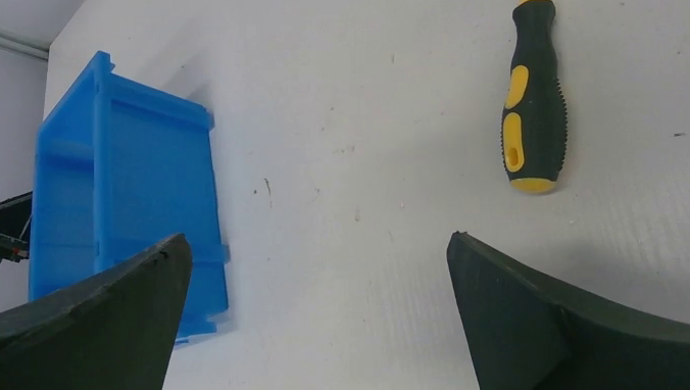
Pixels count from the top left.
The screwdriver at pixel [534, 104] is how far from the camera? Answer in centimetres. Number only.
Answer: 21.2
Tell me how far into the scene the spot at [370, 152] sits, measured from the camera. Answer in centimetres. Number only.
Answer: 29.9
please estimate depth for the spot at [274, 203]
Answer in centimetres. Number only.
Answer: 35.3
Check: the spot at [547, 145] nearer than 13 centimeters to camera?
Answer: no
